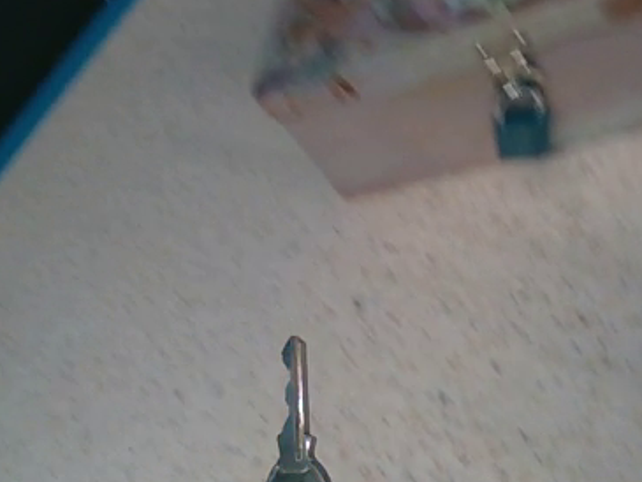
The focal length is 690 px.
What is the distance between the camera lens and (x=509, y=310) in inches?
12.01

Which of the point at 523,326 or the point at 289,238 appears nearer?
the point at 523,326

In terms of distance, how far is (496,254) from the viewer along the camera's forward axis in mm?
325

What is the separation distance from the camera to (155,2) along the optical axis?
0.683m

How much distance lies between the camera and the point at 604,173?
0.319m

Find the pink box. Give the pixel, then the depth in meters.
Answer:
(569,2), 0.269 meters

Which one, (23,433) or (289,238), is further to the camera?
(23,433)

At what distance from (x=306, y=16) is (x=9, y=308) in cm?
32.7

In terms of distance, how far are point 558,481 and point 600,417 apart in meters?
0.029

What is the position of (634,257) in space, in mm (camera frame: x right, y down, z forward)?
(131, 7, 289)

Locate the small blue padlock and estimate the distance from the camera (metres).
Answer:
[525,127], 0.311 metres

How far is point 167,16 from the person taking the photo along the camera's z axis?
65.1 centimetres

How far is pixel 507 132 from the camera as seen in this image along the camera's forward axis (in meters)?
0.316

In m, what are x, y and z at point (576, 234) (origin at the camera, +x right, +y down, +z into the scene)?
(0.114, -0.003, 0.309)

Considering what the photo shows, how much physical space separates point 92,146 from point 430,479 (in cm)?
43.0

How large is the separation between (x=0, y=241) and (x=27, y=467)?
24.0cm

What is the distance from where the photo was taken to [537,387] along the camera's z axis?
279mm

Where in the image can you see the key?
(299, 414)

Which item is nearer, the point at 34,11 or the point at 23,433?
the point at 23,433

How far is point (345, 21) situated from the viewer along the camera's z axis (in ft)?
1.102
